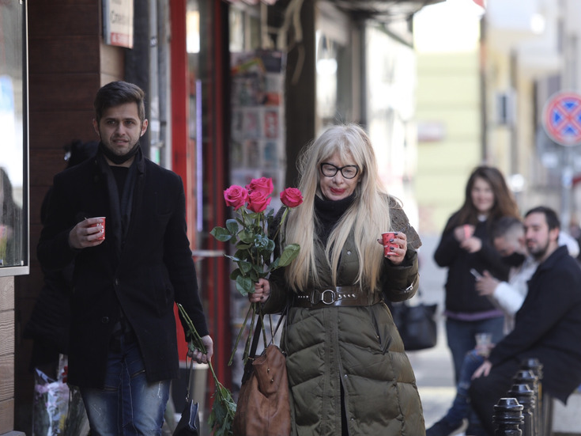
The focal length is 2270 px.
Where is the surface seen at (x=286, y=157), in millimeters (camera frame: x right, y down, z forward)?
(-38, -571, 21516)

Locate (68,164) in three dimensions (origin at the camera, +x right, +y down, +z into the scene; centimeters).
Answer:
(-111, -27, 1133)

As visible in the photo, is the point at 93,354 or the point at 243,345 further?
the point at 243,345

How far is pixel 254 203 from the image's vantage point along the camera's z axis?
30.1ft

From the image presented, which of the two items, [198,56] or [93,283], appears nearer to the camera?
[93,283]

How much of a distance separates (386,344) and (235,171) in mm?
10491

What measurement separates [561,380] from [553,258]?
2.61 ft

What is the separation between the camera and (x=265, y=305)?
9344mm

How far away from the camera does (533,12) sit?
2230 inches

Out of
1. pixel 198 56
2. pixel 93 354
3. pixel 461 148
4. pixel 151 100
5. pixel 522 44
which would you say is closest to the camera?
pixel 93 354

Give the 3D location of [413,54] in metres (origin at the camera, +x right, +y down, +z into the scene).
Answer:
(2.19, -2.92, 40.43)

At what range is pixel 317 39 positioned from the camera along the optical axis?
72.1ft

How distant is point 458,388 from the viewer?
53.3 ft

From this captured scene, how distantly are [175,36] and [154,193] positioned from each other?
6.79m

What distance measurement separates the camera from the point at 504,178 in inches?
690

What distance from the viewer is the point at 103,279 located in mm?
9071

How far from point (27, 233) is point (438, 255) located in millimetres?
6982

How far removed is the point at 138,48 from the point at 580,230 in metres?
27.0

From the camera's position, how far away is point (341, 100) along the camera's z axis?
91.3 feet

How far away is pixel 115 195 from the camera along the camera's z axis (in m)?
9.13

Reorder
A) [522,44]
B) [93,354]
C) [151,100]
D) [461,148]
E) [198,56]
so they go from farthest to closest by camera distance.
[522,44], [461,148], [198,56], [151,100], [93,354]

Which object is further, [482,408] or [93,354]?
[482,408]

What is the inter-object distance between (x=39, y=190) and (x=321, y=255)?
338 cm
